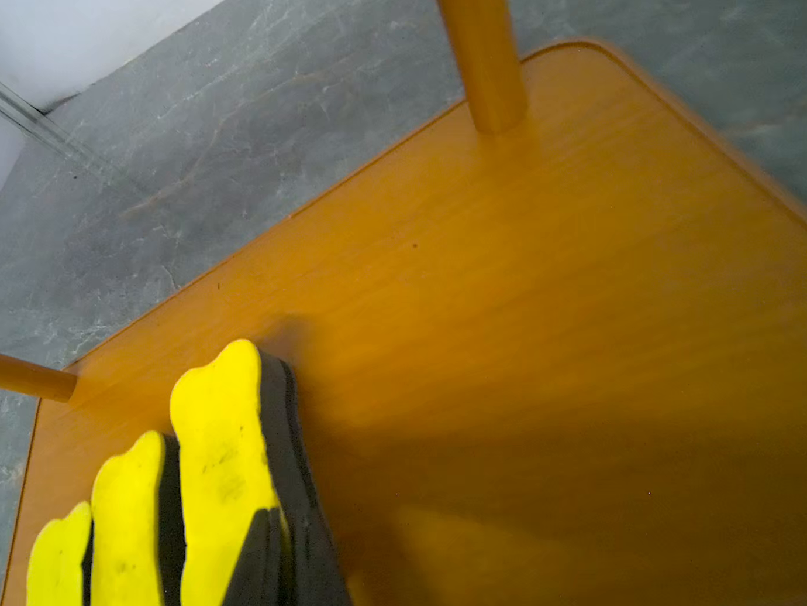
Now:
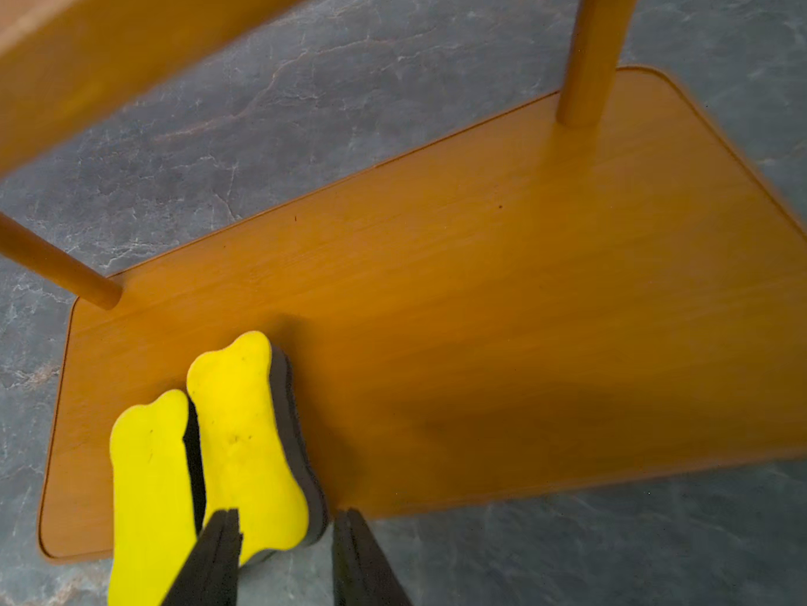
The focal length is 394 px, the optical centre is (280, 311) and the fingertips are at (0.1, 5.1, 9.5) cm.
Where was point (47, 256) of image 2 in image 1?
out of view
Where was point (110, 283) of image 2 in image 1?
[64, 375]
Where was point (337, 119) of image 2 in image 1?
[267, 167]
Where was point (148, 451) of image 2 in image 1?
[55, 577]
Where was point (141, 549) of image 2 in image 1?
out of view
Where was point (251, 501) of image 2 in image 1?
out of view
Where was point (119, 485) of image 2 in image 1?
out of view
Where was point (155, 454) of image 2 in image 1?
[60, 582]
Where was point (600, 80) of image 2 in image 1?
[502, 74]
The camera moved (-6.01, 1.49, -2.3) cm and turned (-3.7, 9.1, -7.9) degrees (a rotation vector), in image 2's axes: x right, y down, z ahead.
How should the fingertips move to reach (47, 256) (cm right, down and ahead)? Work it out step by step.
In image 1: out of view, so can't triangulate
Depth by eye ≈ 18.5 cm
Right of the camera ≈ -10.9 cm
Down from the camera ≈ -2.4 cm
Offset = (right, down, depth) - fingertips = (-10.9, -2.4, 18.5) - (0.1, 5.1, 9.5) = (-11.0, -7.5, 9.0) cm
Between the fingers? no
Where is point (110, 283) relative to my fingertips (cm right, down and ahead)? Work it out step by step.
In image 1: (64, 375)
Lens distortion: small
Corrected for the turn = (64, 375) rotated by (3.7, -9.1, 7.9) degrees = (-30, 317)
Disparity in x = -30 - 110 = -140 px
Pixels from centre = -30 - 280 = -310 px
Depth = (focal length · move right - pixels from centre · move ahead) / disparity = (394 · (-6.01) - (-310) · (-2.3)) / (-140) = (-2367.94 - 713) / (-140) = -3080.94 / (-140) = 22.0 cm
Right of the camera = (x - centre x) · depth / focal length = (110 - 280) · 22.0 / 394 = -9.5 cm
Down from the camera = (y - centre y) · depth / focal length = (283 - 311) · 22.0 / 394 = -1.6 cm
Offset = (right, down, depth) - fingertips = (-9.5, -1.6, 22.0) - (0.1, 5.1, 9.5) = (-9.6, -6.7, 12.5) cm
Between the fingers? no
